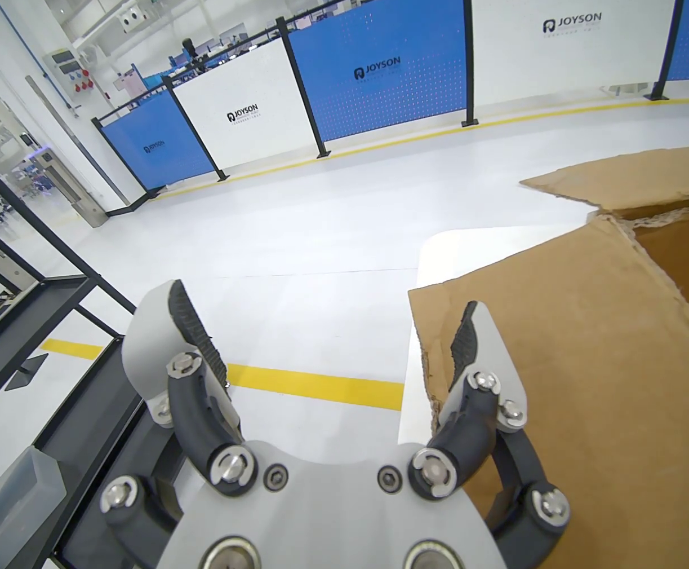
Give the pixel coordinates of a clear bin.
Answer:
(19, 506)

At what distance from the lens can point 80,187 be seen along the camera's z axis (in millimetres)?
3331

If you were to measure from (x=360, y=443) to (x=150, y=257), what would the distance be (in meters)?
2.343

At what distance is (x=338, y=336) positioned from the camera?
1176 millimetres

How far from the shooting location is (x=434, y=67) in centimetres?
219.7

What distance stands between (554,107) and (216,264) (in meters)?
3.035

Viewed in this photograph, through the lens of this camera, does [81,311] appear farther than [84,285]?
Yes

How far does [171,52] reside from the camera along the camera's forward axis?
207.20 inches

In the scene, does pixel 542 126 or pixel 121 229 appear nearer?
pixel 542 126

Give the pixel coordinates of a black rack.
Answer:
[29,335]

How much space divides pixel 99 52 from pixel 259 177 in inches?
220.29

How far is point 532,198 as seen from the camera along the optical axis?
1.493m

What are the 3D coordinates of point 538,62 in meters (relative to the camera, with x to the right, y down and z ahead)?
(1.507, -1.718, 2.034)

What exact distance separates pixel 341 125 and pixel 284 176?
0.737 meters

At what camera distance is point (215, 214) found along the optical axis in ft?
8.275

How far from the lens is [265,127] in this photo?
2761mm

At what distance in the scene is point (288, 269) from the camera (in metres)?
1.596

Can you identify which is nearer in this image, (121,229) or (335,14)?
(335,14)

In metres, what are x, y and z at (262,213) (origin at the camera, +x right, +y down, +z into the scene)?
(-0.692, -0.598, 2.249)
